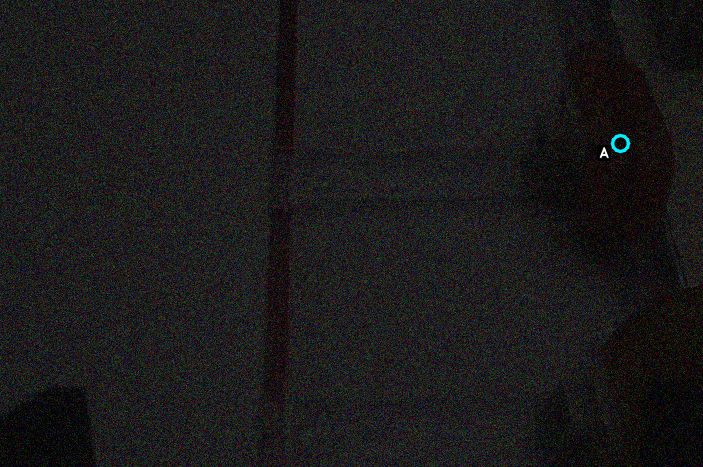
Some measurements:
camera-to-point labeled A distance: 13 in
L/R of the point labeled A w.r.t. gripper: Right
